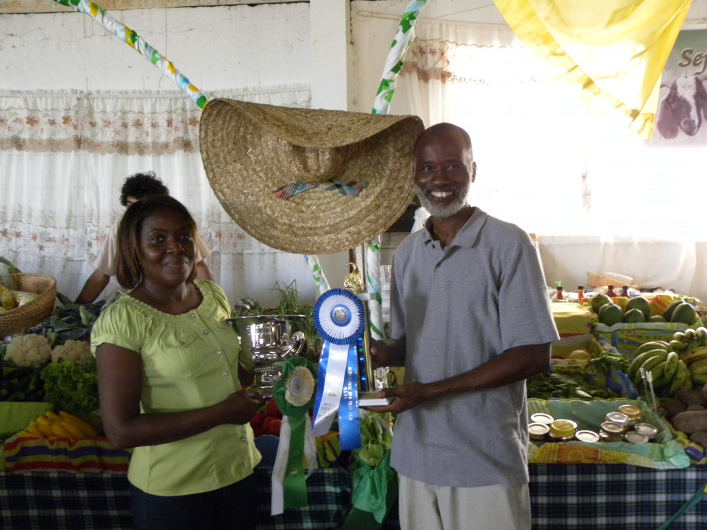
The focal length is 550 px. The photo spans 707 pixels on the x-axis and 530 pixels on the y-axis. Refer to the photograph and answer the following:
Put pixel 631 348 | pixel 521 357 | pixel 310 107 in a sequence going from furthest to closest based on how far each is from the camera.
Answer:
pixel 310 107
pixel 631 348
pixel 521 357

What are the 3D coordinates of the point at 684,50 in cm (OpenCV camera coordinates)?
(266, -172, 445)

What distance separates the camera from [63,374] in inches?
85.1

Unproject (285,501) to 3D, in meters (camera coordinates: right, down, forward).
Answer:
(-0.20, 0.69, 1.62)

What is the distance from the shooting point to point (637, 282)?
15.6 feet

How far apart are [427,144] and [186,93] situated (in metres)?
1.06

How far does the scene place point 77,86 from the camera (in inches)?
175

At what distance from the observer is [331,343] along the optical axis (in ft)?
4.63

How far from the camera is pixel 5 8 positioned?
4414mm

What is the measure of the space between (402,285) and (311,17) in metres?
3.44

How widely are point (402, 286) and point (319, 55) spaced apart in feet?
10.6

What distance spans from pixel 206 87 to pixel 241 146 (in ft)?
10.3

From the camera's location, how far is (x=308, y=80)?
14.4 feet

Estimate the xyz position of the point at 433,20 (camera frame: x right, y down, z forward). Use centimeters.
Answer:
(64, -196, 443)

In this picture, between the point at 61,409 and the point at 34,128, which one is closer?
the point at 61,409

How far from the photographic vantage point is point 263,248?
4.46 metres

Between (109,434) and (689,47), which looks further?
(689,47)

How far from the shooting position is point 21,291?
3.41 m

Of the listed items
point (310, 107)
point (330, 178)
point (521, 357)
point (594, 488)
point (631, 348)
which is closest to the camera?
point (521, 357)

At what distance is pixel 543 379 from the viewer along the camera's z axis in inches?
103

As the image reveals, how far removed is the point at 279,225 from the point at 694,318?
275 cm

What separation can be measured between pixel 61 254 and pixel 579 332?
3.90 metres

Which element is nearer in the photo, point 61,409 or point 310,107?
point 61,409
